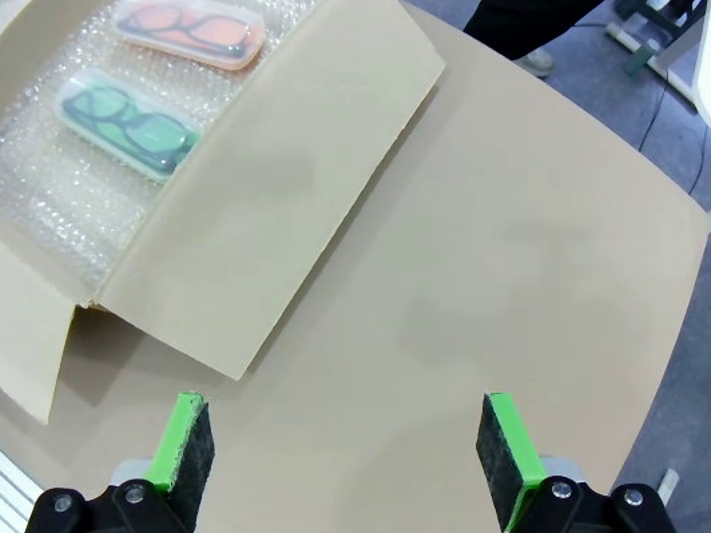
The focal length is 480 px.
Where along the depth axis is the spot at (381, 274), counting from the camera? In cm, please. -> 40.7
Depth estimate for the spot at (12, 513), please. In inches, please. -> 18.0
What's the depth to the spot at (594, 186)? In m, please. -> 0.444
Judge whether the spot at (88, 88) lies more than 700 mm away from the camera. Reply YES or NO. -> NO
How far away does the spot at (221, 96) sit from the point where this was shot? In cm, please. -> 41.4
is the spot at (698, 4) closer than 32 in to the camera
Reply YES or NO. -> NO
